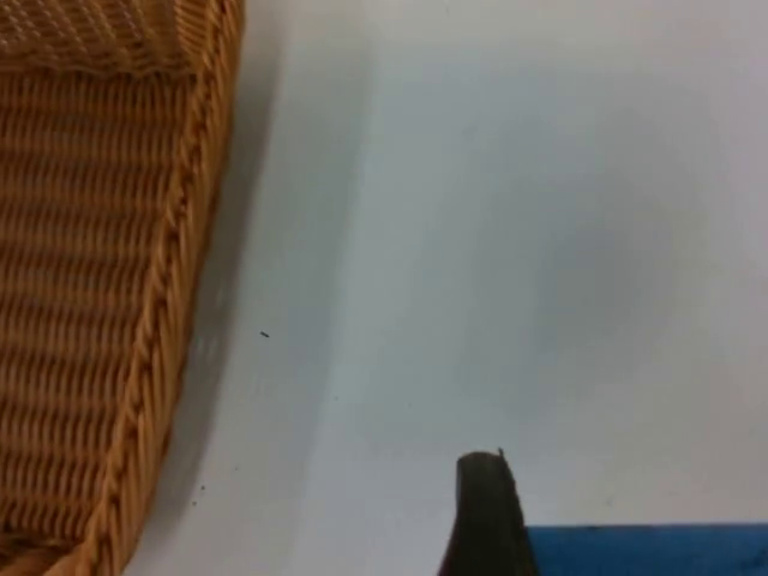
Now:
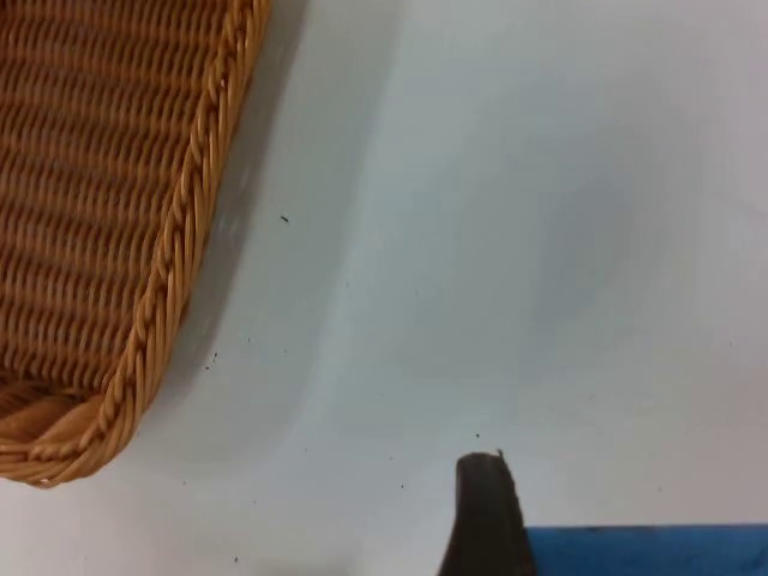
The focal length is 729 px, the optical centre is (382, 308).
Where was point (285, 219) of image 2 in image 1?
[264, 334]
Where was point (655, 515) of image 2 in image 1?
out of view
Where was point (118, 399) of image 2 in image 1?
[93, 559]
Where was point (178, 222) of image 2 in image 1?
[145, 360]
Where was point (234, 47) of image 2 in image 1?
[190, 171]
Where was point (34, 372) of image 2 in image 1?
[14, 523]
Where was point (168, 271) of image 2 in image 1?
[138, 414]
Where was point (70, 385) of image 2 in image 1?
[52, 536]
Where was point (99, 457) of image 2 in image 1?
out of view
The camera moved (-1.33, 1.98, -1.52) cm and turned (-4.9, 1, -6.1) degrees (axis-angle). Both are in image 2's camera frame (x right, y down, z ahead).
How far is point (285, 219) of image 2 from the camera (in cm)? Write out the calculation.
Match in image 1: (264, 334)
Lens distortion: small
Without the rotation = (264, 334) rotated by (4.9, -1, 6.1) degrees = (252, 258)
Parallax in y = 258 - 219 = 39 px
Pixels from centre = 258 - 308 = -50 px
Depth = (focal length · move down - pixels from centre · move ahead) / parallax = (729 · 1.98 - (-50) · (-1.52)) / 39 = (1443.42 - 76) / 39 = 1367.42 / 39 = 35.1 cm
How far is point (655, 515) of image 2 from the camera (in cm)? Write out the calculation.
Match in image 1: out of view, so can't triangulate
Estimated depth ≈ 30.8 cm
